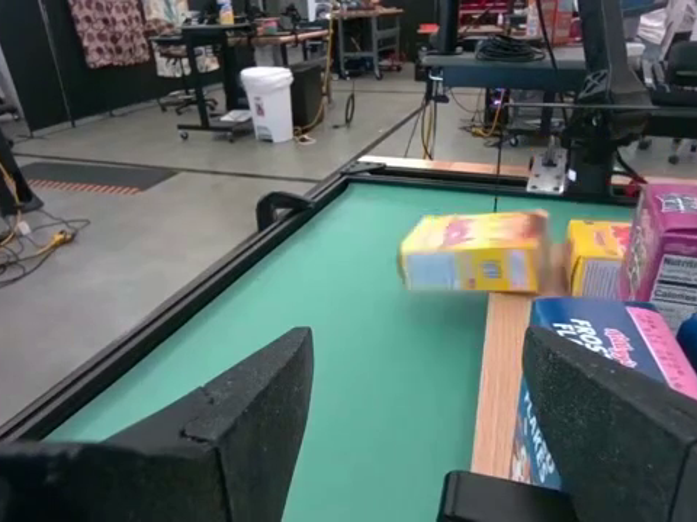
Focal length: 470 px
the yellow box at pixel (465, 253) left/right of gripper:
right
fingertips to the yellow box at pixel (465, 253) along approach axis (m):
0.279
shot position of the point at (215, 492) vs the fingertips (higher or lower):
lower
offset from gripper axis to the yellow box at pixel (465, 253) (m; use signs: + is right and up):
0.063, -0.070
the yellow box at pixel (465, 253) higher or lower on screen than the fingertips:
higher
